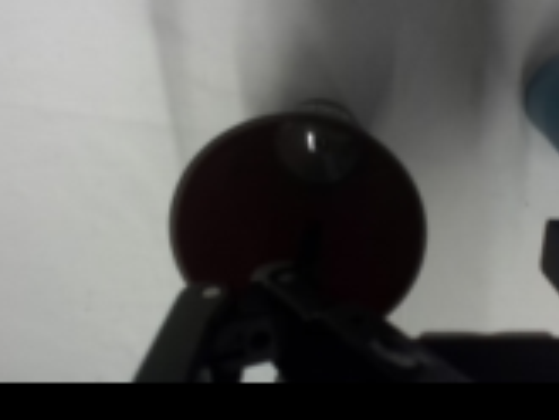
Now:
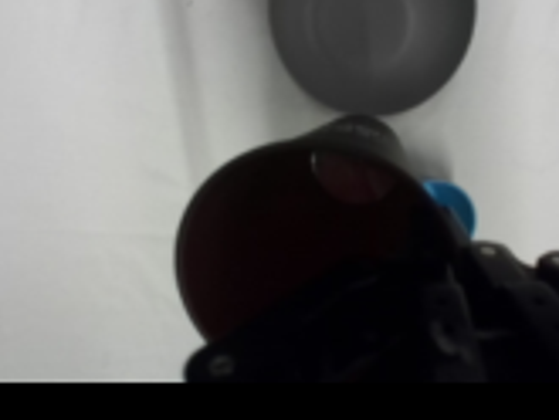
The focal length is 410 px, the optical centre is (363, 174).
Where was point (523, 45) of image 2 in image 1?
out of view
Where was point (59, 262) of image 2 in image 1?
[9, 155]
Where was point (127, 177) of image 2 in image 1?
[104, 22]
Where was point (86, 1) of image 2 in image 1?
out of view
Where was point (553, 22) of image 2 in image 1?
out of view
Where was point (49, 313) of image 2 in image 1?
[2, 230]
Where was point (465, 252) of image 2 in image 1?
on the gripper
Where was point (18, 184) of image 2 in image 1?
out of view
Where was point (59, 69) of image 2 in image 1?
out of view
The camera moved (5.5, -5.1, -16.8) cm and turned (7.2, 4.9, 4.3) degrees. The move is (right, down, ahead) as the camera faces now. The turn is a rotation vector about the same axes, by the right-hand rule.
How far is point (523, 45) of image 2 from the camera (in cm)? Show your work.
In image 1: out of view, so can't triangulate
Depth ≈ 42.3 cm
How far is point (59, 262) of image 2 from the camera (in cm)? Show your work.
In image 1: (9, 155)
Lens distortion: small
With the camera's turn undone = (9, 155) rotated by (-7.2, -4.9, -4.3) degrees = (-58, 238)
Disparity in x = -58 - 59 = -117 px
Pixels from centre = -58 - 363 = -421 px
Depth = (focal length * move right - pixels from centre * move ahead) / disparity = (410 * 5.5 - (-421) * (-16.8)) / (-117) = (2255 - 7072.8) / (-117) = -4817.8 / (-117) = 41.2 cm
